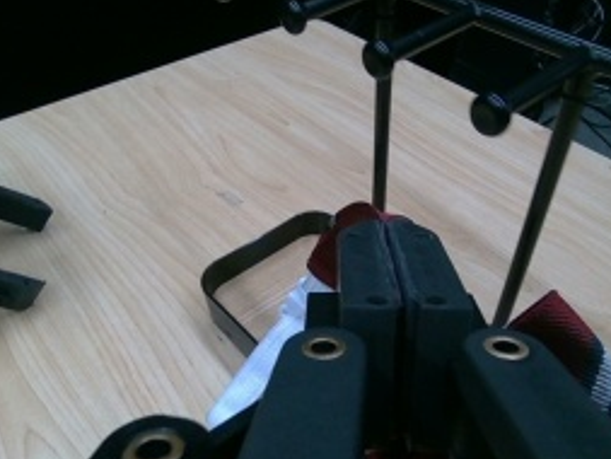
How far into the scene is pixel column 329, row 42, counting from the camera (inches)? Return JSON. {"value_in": 23.9}
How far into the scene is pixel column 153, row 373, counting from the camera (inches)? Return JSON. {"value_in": 11.9}
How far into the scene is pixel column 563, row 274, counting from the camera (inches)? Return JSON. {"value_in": 13.4}
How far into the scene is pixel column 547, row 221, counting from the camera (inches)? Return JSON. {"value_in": 15.0}
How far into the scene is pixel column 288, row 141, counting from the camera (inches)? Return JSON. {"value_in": 18.3}
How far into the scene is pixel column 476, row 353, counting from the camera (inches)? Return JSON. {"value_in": 2.7}
